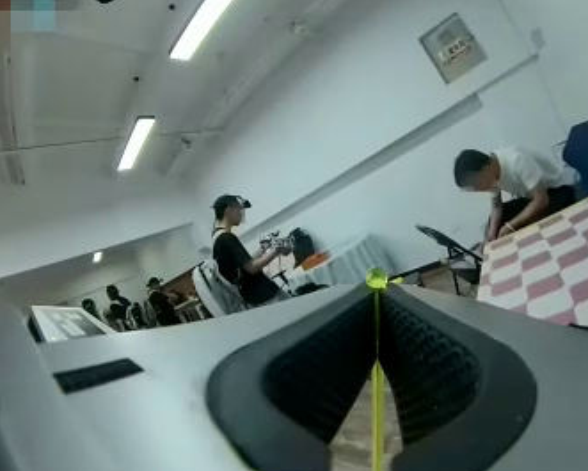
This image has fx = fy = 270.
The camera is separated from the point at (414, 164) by 2.5 metres.
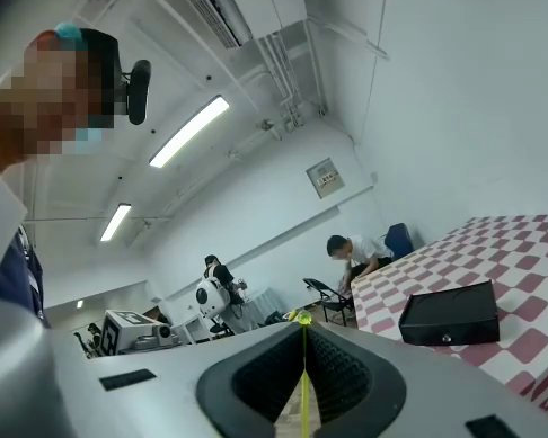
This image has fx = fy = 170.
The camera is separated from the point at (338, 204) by 2.6 metres.
